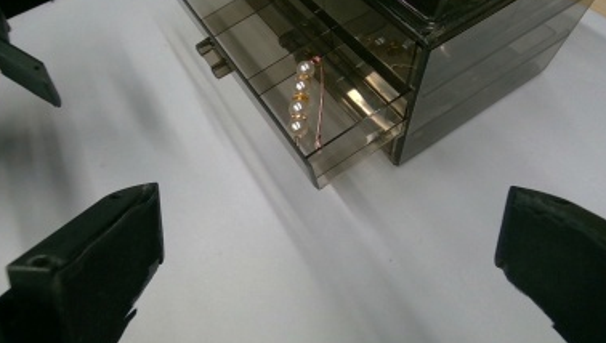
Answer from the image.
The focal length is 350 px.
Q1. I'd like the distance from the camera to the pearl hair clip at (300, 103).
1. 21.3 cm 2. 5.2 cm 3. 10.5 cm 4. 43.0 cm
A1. 1.

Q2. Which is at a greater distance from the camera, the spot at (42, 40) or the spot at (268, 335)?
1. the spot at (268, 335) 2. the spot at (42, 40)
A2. 2.

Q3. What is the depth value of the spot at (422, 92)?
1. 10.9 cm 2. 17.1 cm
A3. 2.

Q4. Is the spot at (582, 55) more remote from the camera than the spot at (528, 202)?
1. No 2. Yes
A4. 2.

